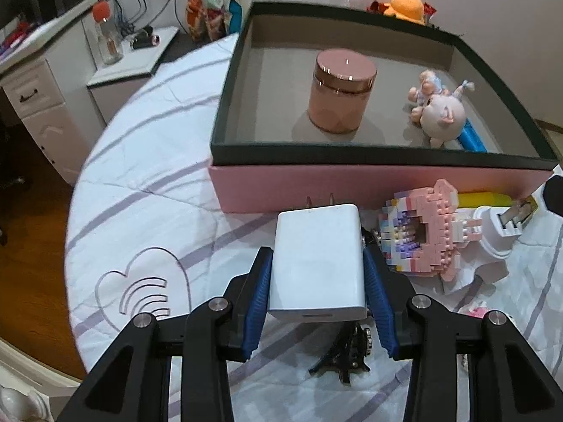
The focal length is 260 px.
So how far away from us is the box at x=271, y=160 in this picture (centimeters)? 12.7 cm.
How long would a straight line from the box at x=271, y=160 to the rose-gold jar at x=345, y=75 be (centimeters)? 8.5 cm.
Can the hand, opened 2 cm, get around the rose-gold jar at x=345, y=75? No.
depth of the rose-gold jar at x=345, y=75
Give it in centimeters. 16.7 cm.
